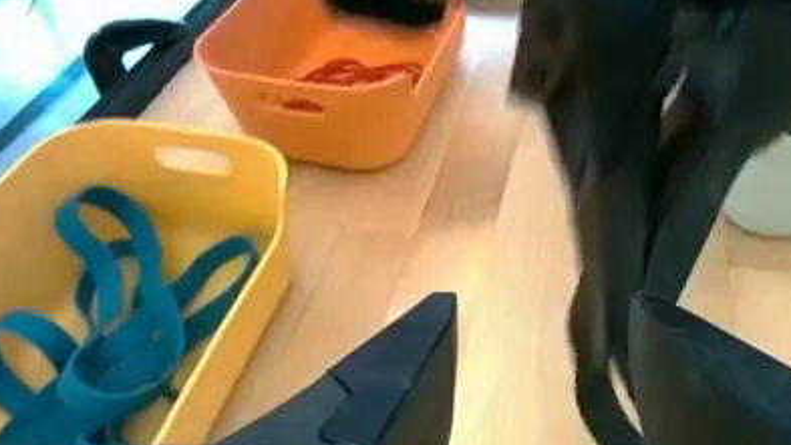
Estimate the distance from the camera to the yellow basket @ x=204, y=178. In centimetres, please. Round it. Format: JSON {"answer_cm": 37}
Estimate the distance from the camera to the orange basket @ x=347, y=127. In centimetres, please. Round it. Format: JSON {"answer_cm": 41}
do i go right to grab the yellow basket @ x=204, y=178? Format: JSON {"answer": false}
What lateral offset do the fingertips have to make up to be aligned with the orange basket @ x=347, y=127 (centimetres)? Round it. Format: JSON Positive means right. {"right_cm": -10}
